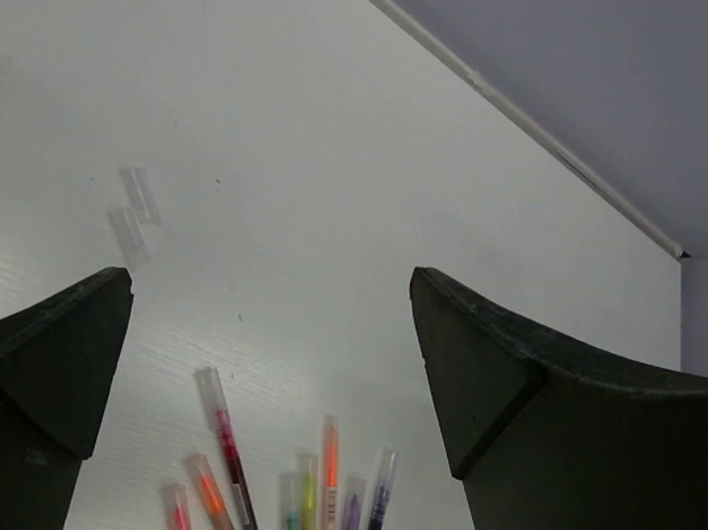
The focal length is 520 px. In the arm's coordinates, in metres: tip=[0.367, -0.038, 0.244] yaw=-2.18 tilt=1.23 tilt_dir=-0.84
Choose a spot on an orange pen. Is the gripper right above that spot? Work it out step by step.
Orange pen: pixel (199, 467)
Going straight down, the gripper lands at: (94, 326)
Gap right in the picture ≈ 0.080 m
Gap up in the picture ≈ -0.093 m
Picture right, in the arm's axes = (cos(yaw), sin(yaw)) = (cos(-2.18), sin(-2.18)) = (-0.572, -0.820)
Picture up, in the arm's axes = (-sin(yaw), cos(yaw)) = (0.820, -0.572)
Move = gap right × picture right + gap up × picture up = 0.080 × (-0.572, -0.820) + (-0.093) × (0.820, -0.572) = (-0.122, -0.012) m
New position = tip + move = (0.367, -0.038) + (-0.122, -0.012) = (0.245, -0.050) m
Length of the move = √((-0.122)² + (-0.012)²) = 0.123 m
Lined up (within 0.02 m)? 0.123 ≥ 0.02, so no
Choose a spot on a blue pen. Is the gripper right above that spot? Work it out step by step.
Blue pen: pixel (389, 458)
Going straight down, the gripper lands at: (94, 326)
Gap right in the picture ≈ 0.256 m
Gap up in the picture ≈ -0.103 m
Picture right, in the arm's axes = (cos(yaw), sin(yaw)) = (cos(-2.18), sin(-2.18)) = (-0.572, -0.820)
Picture up, in the arm's axes = (-sin(yaw), cos(yaw)) = (0.820, -0.572)
Move = gap right × picture right + gap up × picture up = 0.256 × (-0.572, -0.820) + (-0.103) × (0.820, -0.572) = (-0.231, -0.151) m
New position = tip + move = (0.367, -0.038) + (-0.231, -0.151) = (0.136, -0.189) m
Length of the move = √((-0.231)² + (-0.151)²) = 0.276 m
Lined up (within 0.02 m)? 0.276 ≥ 0.02, so no
